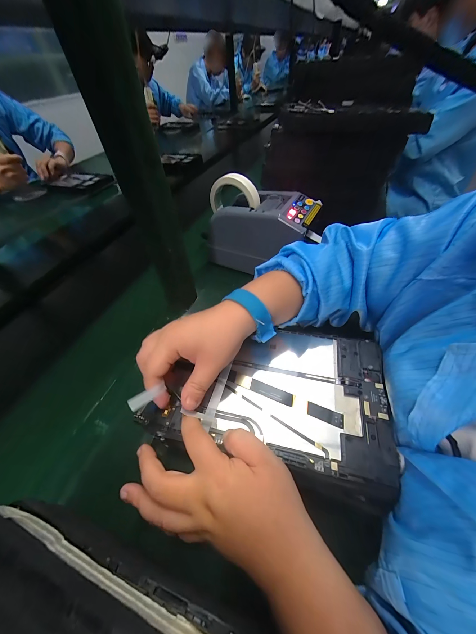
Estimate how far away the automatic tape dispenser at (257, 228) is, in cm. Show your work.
Opposite edges: (212, 262), (318, 201)
Real span: about 24.4 cm
Span in pixels = sqrt((318 - 212)^2 + (262 - 201)^2) = 122 px
Focal length: about 230 px
Depth = focal length * real span / span in pixels = 230 * 24.4 / 122 = 46.0 cm
